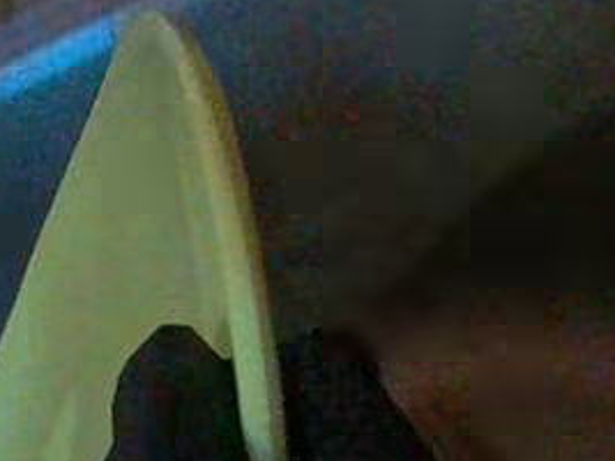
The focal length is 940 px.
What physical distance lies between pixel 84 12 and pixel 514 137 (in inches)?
5.85

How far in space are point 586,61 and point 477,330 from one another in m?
0.12

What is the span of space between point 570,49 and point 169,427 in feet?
0.81

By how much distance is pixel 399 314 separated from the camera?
1.213ft

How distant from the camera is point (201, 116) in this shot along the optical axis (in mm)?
99

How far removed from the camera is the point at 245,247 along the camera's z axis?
88mm

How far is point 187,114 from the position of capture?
10.1 cm

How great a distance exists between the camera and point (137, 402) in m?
0.07

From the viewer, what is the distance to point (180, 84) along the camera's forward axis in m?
0.11

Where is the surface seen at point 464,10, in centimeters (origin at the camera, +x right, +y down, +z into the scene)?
(4.7, -6.7, 29.8)

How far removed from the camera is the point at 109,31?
11.91 inches

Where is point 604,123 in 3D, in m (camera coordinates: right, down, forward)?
(0.088, -0.032, 0.298)

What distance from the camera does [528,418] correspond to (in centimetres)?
35.0

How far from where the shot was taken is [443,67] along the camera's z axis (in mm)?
310

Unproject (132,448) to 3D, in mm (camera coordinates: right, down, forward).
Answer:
(-14, 17, 70)

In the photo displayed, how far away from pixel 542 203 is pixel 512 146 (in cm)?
2.5
